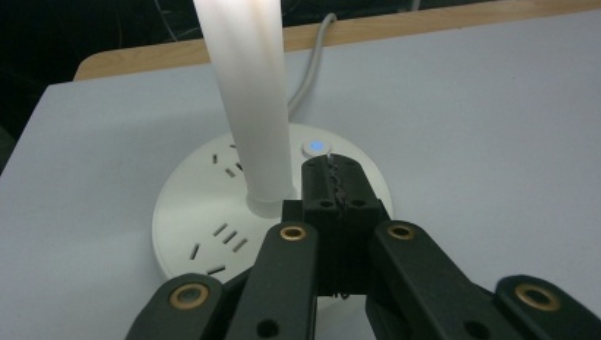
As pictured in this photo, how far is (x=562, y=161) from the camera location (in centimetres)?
20.7

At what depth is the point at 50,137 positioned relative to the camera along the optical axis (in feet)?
0.764

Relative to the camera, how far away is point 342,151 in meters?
0.176

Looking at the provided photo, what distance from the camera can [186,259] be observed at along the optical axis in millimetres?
134

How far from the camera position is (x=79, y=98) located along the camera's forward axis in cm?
26.6

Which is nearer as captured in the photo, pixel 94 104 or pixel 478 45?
pixel 94 104

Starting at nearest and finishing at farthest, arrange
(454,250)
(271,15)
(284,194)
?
(271,15)
(284,194)
(454,250)

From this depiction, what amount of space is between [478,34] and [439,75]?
0.305 ft

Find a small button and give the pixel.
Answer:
[318, 148]

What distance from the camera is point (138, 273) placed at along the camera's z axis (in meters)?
0.161

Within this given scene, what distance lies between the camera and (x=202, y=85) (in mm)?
273

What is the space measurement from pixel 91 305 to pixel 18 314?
34 millimetres

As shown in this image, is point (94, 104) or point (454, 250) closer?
point (454, 250)

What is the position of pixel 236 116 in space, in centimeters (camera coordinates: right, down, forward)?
(-2.2, -1.8, 10.8)

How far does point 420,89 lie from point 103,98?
0.265m

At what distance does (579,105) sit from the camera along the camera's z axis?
0.243m

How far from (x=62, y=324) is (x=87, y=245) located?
0.135ft

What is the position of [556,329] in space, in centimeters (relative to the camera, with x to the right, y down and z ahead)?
(4.0, 2.5, 4.9)
